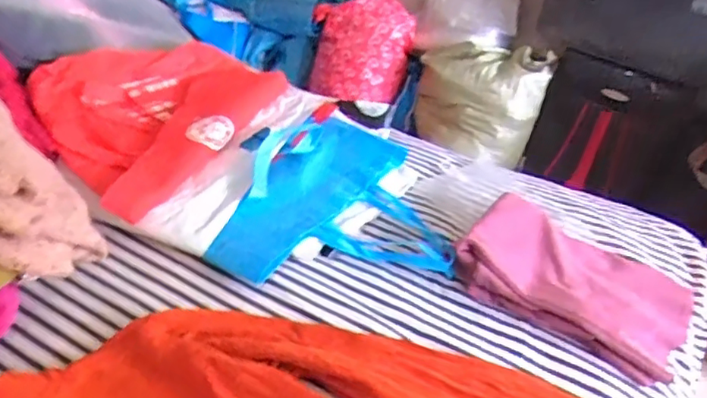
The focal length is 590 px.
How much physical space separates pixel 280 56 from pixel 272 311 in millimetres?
1510

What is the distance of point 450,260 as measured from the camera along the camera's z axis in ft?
2.465

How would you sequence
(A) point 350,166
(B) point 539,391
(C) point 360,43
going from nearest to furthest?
(B) point 539,391 → (A) point 350,166 → (C) point 360,43

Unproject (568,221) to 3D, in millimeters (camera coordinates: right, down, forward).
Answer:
(339, 35, 925)

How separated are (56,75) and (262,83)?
324 mm

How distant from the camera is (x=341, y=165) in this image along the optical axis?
888mm

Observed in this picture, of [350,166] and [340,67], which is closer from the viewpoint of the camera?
[350,166]

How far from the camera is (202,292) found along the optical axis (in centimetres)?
68.5

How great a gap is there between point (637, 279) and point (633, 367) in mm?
164

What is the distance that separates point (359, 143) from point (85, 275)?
44.0 centimetres

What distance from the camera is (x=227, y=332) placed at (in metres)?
0.626

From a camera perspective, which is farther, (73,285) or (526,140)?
(526,140)

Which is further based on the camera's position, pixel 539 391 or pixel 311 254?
pixel 311 254

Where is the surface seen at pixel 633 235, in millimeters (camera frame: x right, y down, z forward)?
(442, 58, 927)

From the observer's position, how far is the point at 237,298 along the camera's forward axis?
2.247 ft

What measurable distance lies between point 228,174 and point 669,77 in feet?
4.089

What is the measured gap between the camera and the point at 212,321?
63.9 cm

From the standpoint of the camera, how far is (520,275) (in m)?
0.731

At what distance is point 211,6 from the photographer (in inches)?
81.38

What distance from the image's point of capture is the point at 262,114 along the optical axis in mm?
955

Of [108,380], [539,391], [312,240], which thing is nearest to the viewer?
[108,380]

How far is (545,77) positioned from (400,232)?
1060 millimetres

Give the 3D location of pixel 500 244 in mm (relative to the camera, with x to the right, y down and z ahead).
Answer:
(189, 59, 756)
